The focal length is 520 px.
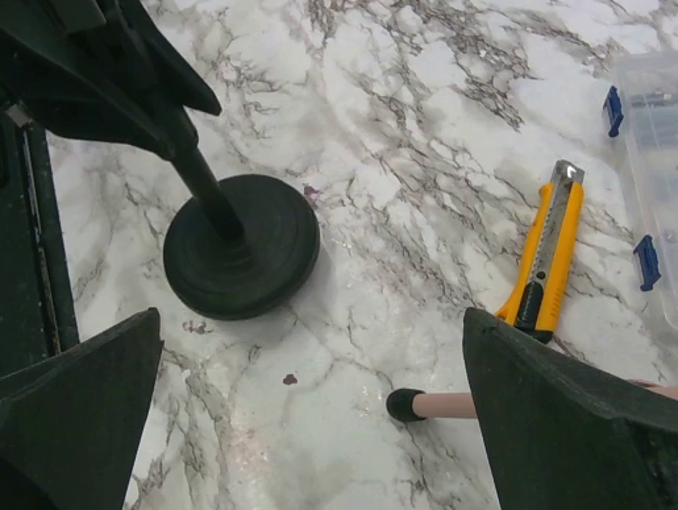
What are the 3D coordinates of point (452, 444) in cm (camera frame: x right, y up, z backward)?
(6.8, -11.3, -30.8)

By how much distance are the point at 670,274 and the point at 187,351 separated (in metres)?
0.309

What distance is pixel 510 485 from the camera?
4.41 inches

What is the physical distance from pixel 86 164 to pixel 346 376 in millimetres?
323

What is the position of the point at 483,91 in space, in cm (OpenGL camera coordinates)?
(12.0, 13.5, -42.9)

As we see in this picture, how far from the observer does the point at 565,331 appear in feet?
1.073

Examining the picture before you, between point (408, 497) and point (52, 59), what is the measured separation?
0.286 metres

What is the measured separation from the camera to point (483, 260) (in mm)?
359

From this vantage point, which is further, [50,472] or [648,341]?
[648,341]

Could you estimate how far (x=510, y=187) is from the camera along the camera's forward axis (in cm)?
38.3

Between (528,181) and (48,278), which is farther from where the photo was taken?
(48,278)

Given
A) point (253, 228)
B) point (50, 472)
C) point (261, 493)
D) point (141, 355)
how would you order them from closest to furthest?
point (50, 472), point (141, 355), point (261, 493), point (253, 228)

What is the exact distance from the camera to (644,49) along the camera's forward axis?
420mm

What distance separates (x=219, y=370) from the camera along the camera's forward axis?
357mm

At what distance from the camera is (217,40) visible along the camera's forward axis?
524 mm

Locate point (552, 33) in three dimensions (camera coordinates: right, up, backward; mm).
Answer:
(184, 191, -446)

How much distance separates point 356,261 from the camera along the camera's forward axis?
37.7cm

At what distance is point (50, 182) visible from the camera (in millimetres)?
478

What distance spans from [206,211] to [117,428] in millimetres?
202

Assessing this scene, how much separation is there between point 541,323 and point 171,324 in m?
0.256

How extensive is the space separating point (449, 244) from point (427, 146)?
3.55 inches

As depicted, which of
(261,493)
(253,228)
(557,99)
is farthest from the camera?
(557,99)

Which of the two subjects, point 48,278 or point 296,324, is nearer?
point 296,324
